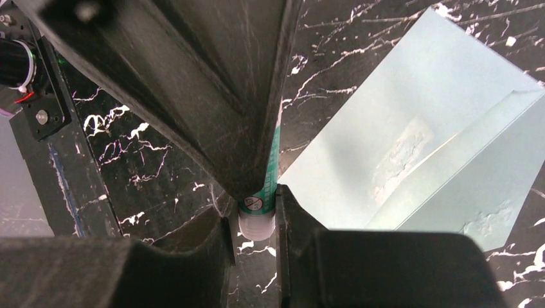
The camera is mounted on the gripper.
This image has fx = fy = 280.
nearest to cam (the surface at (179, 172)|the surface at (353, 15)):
the surface at (353, 15)
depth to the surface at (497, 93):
8.6 in
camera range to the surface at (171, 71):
3.1 in
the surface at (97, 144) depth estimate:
14.1 in
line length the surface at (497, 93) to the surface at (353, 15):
5.3 in
